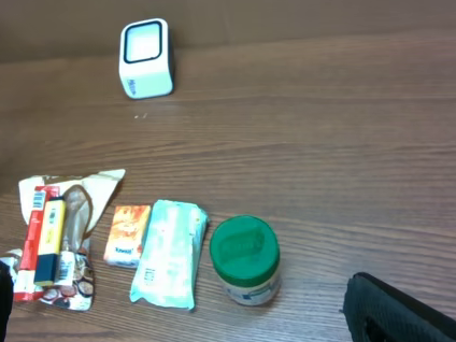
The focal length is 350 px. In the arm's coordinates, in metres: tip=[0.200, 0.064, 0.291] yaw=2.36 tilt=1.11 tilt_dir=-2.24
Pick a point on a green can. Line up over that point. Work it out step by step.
Green can: at (243, 246)
Where the gripper would land: below the image
Offset right in the image ≈ 0.008 m
Offset up in the image ≈ 0.111 m
Image right, in the arm's axes = (cos(yaw), sin(yaw)) = (cos(2.36), sin(2.36)) = (-0.710, 0.704)
Image up, in the arm's axes = (-sin(yaw), cos(yaw)) = (-0.704, -0.710)
Move = offset right · image right + offset up · image up = 0.008 · (-0.710, 0.704) + 0.111 · (-0.704, -0.710) = (-0.084, -0.073) m
New position = tip + move = (0.200, 0.064) + (-0.084, -0.073) = (0.116, -0.009) m
Length of the move = √((-0.084)² + (-0.073)²) = 0.111 m
Lined up already (within 0.02 m)? 0.111 ≥ 0.02, so no
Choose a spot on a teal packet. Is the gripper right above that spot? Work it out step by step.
Teal packet: at (167, 269)
Where the gripper would land: below the image
Offset right in the image ≈ -0.084 m
Offset up in the image ≈ 0.121 m
Image right, in the arm's axes = (cos(yaw), sin(yaw)) = (cos(2.36), sin(2.36)) = (-0.710, 0.704)
Image up, in the arm's axes = (-sin(yaw), cos(yaw)) = (-0.704, -0.710)
Move = offset right · image right + offset up · image up = -0.084 · (-0.710, 0.704) + 0.121 · (-0.704, -0.710) = (-0.026, -0.145) m
New position = tip + move = (0.200, 0.064) + (-0.026, -0.145) = (0.174, -0.081) m
Length of the move = √((-0.026)² + (-0.145)²) = 0.147 m
Lined up (within 0.02 m)? 0.147 ≥ 0.02, so no
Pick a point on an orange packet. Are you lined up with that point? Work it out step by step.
Orange packet: at (131, 215)
Where the gripper would land: below the image
Offset right in the image ≈ -0.134 m
Offset up in the image ≈ 0.197 m
Image right, in the arm's axes = (cos(yaw), sin(yaw)) = (cos(2.36), sin(2.36)) = (-0.710, 0.704)
Image up, in the arm's axes = (-sin(yaw), cos(yaw)) = (-0.704, -0.710)
Move = offset right · image right + offset up · image up = -0.134 · (-0.710, 0.704) + 0.197 · (-0.704, -0.710) = (-0.044, -0.234) m
New position = tip + move = (0.200, 0.064) + (-0.044, -0.234) = (0.156, -0.170) m
Length of the move = √((-0.044)² + (-0.234)²) = 0.238 m
Lined up (within 0.02 m)? 0.238 ≥ 0.02, so no
